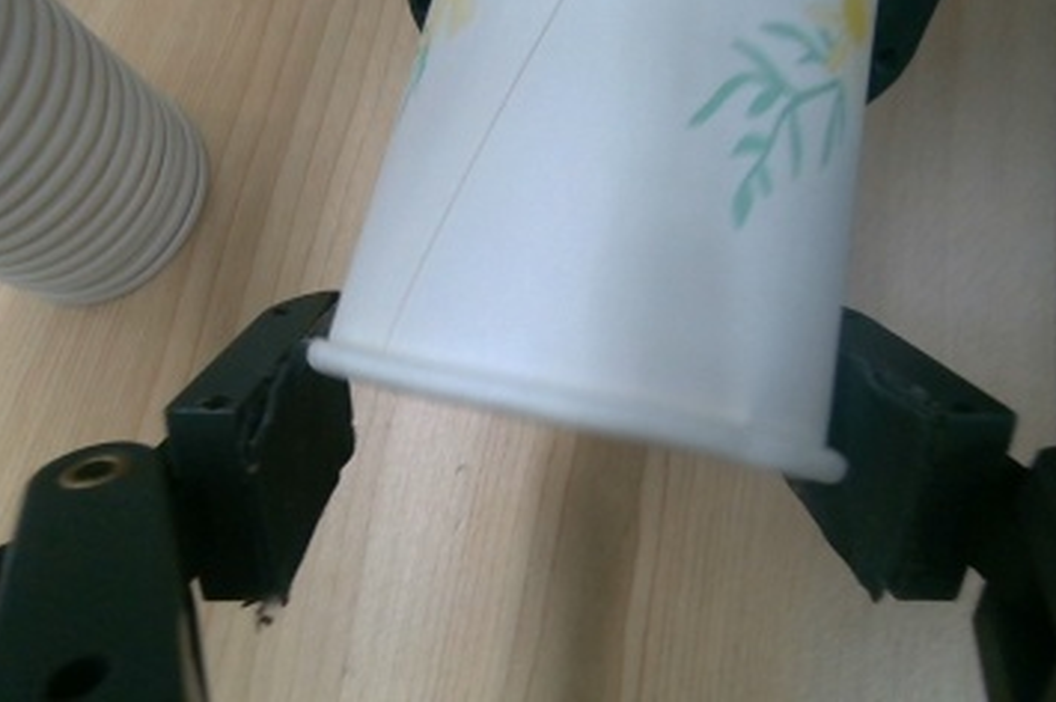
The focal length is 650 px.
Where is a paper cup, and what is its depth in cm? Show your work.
Position in the image: (593, 281)
Edges: (374, 203), (846, 235)
Size in the image = sqrt((846 - 374)^2 + (235 - 203)^2) = 473 px
Physical size: about 5.5 cm
Distance = focal length * physical size / size in the image = 650 * 5.5 / 473 = 7.6 cm
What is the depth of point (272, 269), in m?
0.188
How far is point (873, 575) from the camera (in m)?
0.081
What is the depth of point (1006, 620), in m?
0.069
